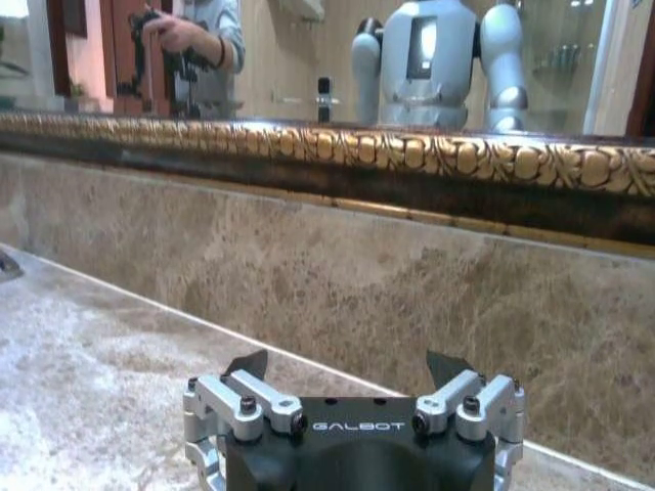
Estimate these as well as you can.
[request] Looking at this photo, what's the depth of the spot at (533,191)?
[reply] 23.7 centimetres
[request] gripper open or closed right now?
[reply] Open
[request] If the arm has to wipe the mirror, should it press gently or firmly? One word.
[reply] Gently
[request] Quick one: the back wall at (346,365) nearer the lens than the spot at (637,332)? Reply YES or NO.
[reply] NO
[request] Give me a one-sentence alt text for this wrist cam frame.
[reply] A robot gripper hovers over a marble counter below an ornate framed mirror that reflects a robot and a person.
